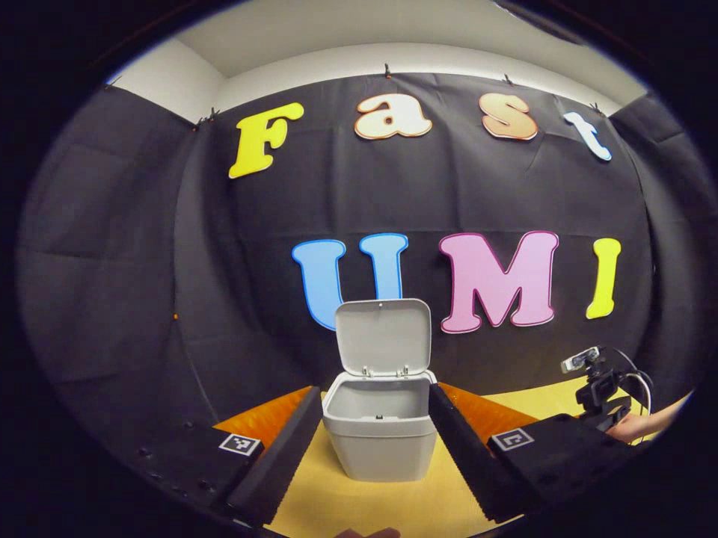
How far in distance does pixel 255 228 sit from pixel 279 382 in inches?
24.55

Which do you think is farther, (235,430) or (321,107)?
(321,107)

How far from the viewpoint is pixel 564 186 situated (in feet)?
1.605

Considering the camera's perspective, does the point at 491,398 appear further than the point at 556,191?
Yes

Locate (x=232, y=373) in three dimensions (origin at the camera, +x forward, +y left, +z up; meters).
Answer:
(0.689, 0.455, -0.416)

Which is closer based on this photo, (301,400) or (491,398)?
(301,400)

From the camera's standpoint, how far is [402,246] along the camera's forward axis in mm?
627

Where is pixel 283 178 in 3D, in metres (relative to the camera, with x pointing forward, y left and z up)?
(0.688, 0.244, 0.326)

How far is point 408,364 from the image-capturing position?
1.552ft

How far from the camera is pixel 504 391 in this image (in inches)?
24.48

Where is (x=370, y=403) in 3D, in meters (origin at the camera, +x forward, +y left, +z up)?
(0.506, -0.024, -0.376)

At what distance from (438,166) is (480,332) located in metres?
0.559

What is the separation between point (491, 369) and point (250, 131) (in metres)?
1.274

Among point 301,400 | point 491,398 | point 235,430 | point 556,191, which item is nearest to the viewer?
point 235,430

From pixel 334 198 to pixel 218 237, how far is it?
0.429m

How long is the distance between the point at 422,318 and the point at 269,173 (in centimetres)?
67.7

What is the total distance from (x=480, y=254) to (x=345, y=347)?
1.444ft

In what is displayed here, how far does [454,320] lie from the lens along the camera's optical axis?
61.9cm

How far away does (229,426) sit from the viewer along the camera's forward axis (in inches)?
3.09

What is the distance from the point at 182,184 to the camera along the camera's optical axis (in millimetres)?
633

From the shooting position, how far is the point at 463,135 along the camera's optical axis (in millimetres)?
569

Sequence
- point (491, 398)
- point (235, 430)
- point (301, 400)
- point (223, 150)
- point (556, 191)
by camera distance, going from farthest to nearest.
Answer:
point (223, 150)
point (491, 398)
point (556, 191)
point (301, 400)
point (235, 430)

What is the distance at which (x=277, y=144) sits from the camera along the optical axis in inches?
26.75
